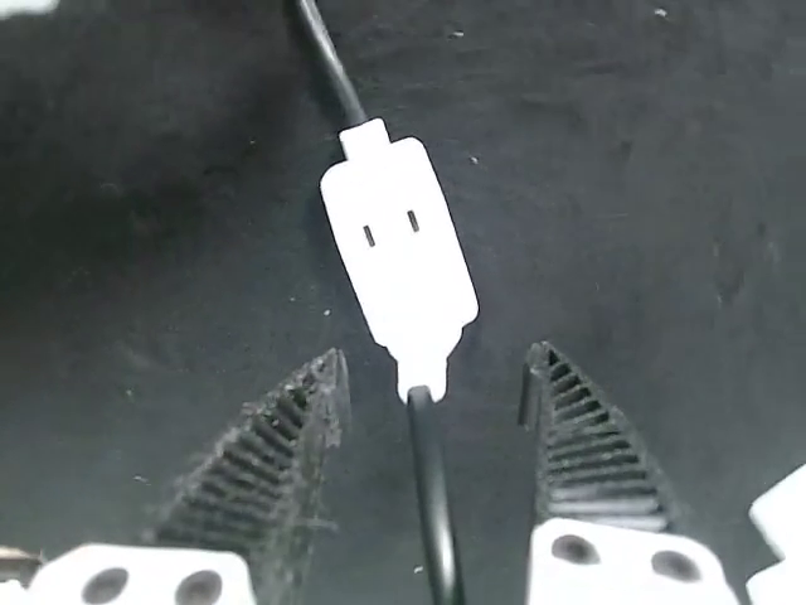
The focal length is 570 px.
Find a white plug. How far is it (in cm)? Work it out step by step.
Location: (384, 201)
Edge pixels: (351, 279), (457, 241)
Size in pixels = sqrt((457 - 351)^2 + (279 - 241)^2) = 113 px
True size: about 2.9 cm
Distance from the camera = focal length * true size / size in pixels = 570 * 2.9 / 113 = 14.6 cm
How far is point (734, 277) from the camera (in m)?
0.188
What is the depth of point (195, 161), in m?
0.151
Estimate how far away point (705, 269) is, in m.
0.186
